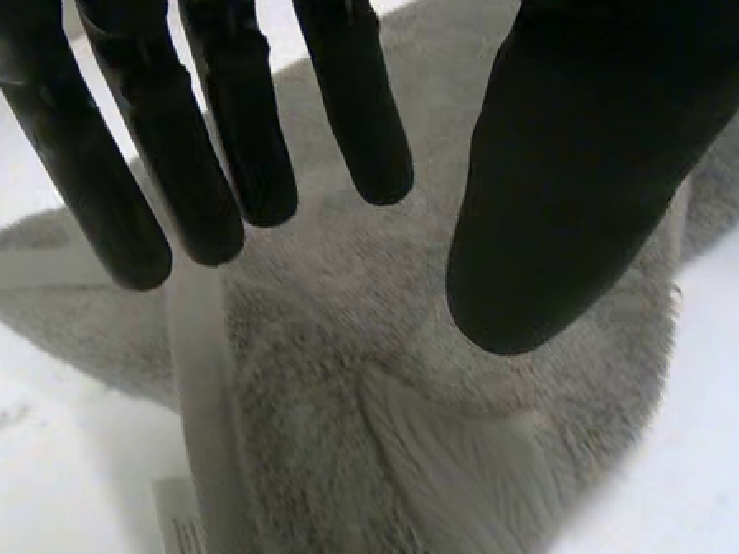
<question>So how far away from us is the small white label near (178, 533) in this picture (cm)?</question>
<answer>Roughly 20.2cm.</answer>
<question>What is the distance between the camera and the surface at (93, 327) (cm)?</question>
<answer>I'd estimate 28.8cm.</answer>
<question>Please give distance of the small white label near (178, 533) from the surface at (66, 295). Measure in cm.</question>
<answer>roughly 16.0cm</answer>
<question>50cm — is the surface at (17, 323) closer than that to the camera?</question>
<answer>Yes.</answer>
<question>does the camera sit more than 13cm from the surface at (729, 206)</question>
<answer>Yes.</answer>
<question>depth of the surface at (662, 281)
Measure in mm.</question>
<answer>Roughly 230mm from the viewpoint.</answer>
